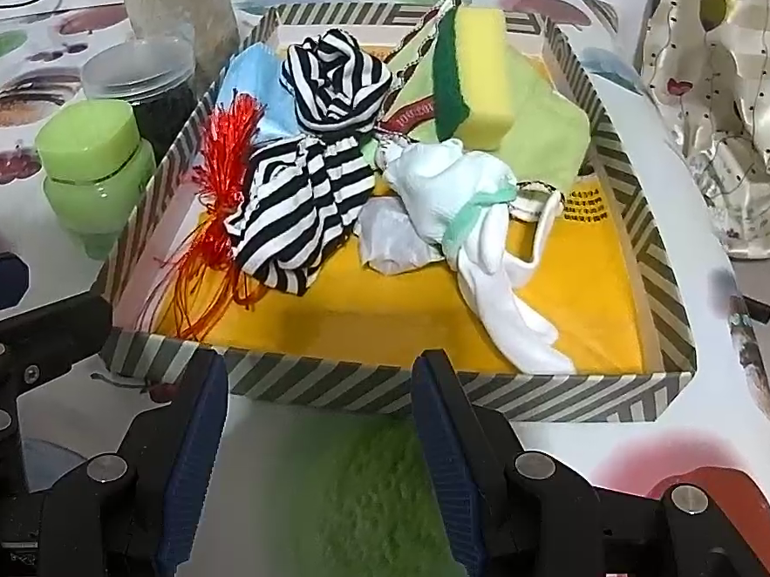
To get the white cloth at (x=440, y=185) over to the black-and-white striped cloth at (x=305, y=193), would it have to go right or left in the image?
left

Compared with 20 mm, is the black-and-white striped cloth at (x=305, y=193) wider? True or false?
true

